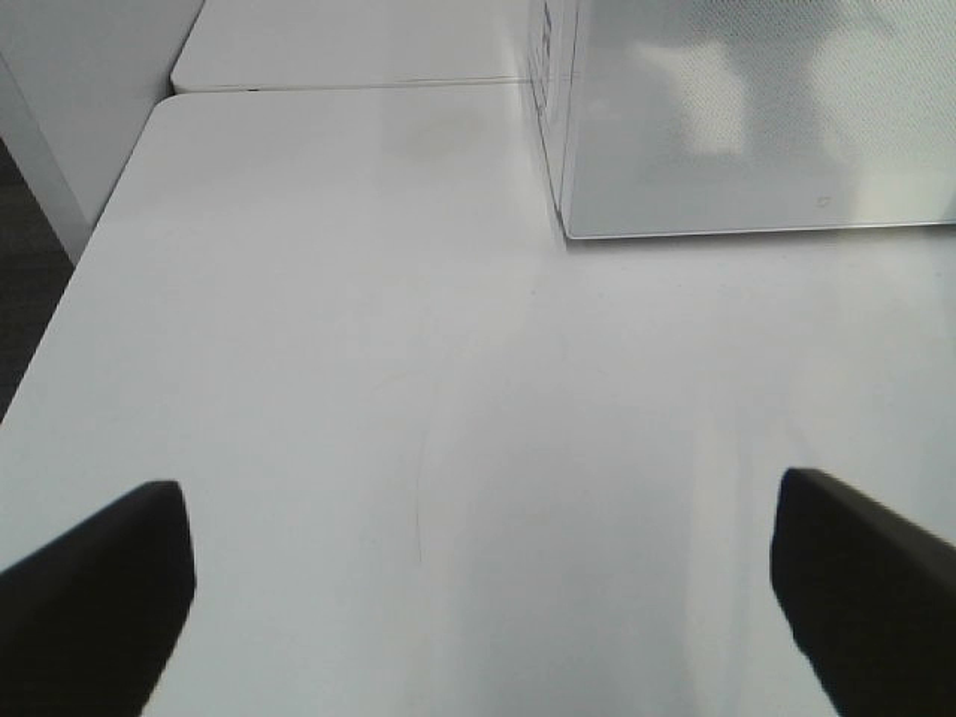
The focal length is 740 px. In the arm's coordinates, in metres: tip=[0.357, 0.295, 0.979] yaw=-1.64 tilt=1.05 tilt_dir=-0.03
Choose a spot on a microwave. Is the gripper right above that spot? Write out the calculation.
Microwave: at (747, 118)
Where the gripper would land: below the image
Gap right in the image ≈ 0.162 m
Gap up in the image ≈ 0.337 m
Image right, in the arm's axes = (cos(yaw), sin(yaw)) = (cos(-1.64), sin(-1.64)) = (-0.069, -0.998)
Image up, in the arm's axes = (-sin(yaw), cos(yaw)) = (0.998, -0.069)
Move = gap right × image right + gap up × image up = 0.162 × (-0.069, -0.998) + 0.337 × (0.998, -0.069) = (0.325, -0.185) m
New position = tip + move = (0.357, 0.295) + (0.325, -0.185) = (0.682, 0.110) m
Length of the move = √(0.325² + (-0.185)²) = 0.374 m
Lined up (within 0.02 m)? 0.374 ≥ 0.02, so no
